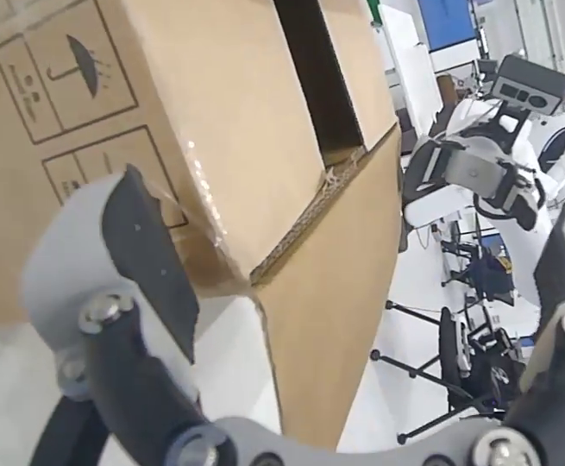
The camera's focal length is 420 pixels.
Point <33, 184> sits 15.5 centimeters from the camera.
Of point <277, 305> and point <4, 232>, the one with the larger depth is point <4, 232>.
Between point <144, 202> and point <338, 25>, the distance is 21.9 centimeters.
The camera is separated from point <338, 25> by 26.8 centimeters.
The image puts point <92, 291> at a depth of 8.5 centimeters.
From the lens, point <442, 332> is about 240.6 centimeters away.
